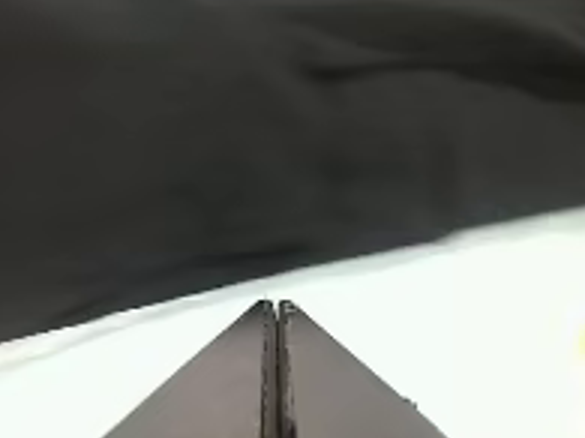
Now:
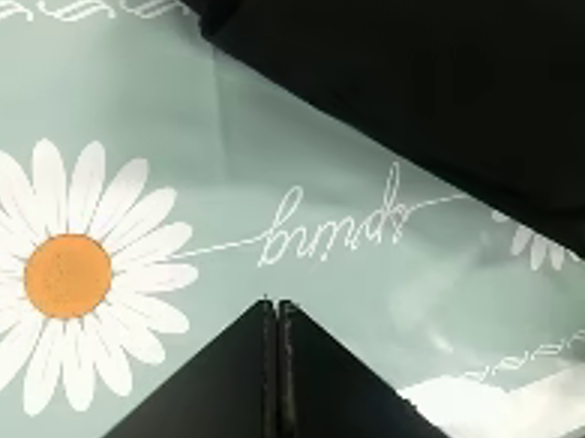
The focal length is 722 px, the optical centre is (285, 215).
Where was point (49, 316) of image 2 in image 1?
out of view
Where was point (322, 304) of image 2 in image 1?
out of view
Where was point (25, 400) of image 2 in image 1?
out of view
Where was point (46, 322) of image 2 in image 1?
out of view
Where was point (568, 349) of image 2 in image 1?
out of view
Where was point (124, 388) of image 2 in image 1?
out of view
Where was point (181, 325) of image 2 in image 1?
out of view
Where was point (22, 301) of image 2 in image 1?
out of view
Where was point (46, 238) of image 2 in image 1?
out of view
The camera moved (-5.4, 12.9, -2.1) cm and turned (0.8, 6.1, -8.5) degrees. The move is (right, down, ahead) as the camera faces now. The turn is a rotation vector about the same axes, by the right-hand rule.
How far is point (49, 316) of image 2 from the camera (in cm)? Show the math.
Match in image 1: out of view, so can't triangulate
Estimated depth: about 31.2 cm
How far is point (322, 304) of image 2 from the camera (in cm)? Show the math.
Match in image 1: out of view, so can't triangulate
Estimated depth: about 38.1 cm
